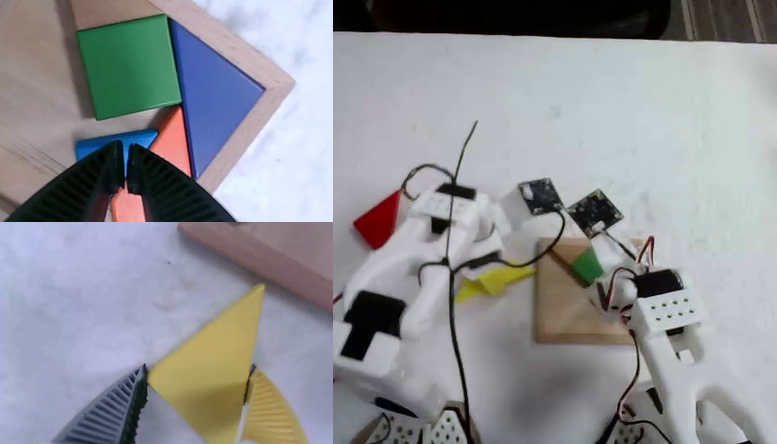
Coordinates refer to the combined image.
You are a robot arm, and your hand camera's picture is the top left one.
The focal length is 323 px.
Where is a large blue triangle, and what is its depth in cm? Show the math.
Location: (215, 94)
Edge pixels: (182, 99), (262, 86)
Apparent span = sqrt((262 - 182)^2 + (99 - 86)^2) = 81 px
Actual span ≈ 3.3 cm
Depth = focal length * actual span / apparent span = 323 * 3.3 / 81 = 13.2 cm
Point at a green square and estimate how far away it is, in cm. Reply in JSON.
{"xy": [128, 65], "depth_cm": 12.4}
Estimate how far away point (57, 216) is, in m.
0.09
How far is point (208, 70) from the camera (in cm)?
12.7
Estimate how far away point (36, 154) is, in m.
0.14
